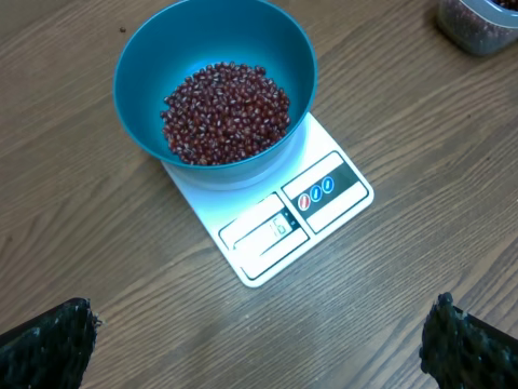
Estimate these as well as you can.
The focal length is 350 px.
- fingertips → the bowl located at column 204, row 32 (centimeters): 31.3
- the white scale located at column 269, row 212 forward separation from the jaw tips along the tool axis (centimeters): 22.0
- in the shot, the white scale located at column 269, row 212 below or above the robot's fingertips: above
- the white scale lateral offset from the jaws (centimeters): right 0.4
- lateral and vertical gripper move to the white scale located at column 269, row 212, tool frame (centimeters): right 0.4 and down 8.8
